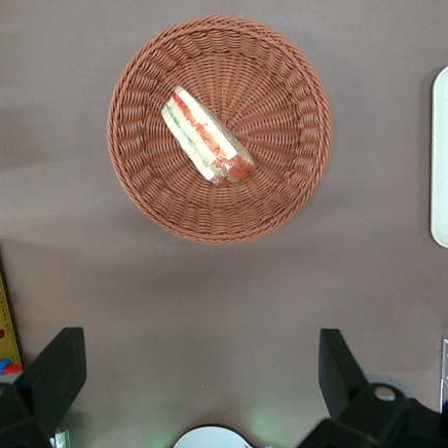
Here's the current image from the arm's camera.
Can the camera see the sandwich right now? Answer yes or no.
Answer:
yes
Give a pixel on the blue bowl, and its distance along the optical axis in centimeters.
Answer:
I can't see the blue bowl here.
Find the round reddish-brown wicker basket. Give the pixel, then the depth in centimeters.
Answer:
[141, 191], 55 cm
